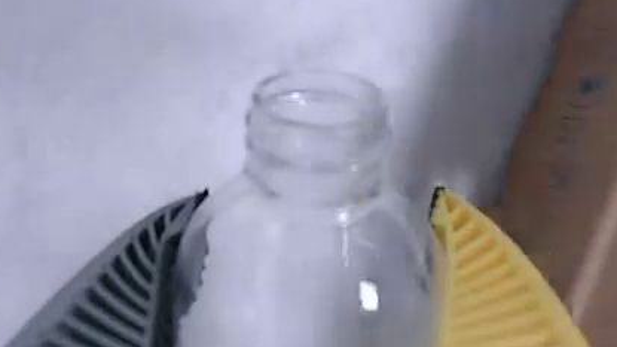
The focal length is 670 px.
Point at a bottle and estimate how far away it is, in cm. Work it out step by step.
Position in the image: (305, 267)
Edge pixels: (176, 270), (431, 270)
Apparent span = 431 - 176 = 255 px
Actual span ≈ 4.1 cm
Depth = focal length · actual span / apparent span = 670 · 4.1 / 255 = 10.8 cm
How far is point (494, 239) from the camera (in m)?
0.112
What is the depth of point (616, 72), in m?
0.164
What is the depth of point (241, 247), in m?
0.102
